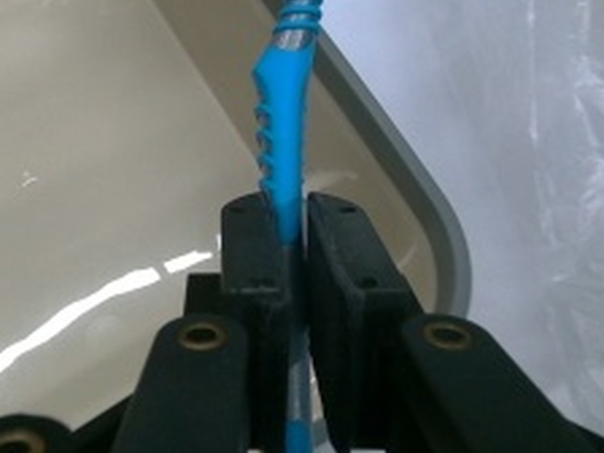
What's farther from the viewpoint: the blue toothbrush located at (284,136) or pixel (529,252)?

Pixel (529,252).

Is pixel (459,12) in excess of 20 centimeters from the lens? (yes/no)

Yes.

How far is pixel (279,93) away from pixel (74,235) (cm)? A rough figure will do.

Approximately 16 centimeters.

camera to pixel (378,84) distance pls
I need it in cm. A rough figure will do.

Approximately 27 centimeters.

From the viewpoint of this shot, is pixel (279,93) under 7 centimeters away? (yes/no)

No.

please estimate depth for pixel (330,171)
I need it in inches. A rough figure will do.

Approximately 8 inches.

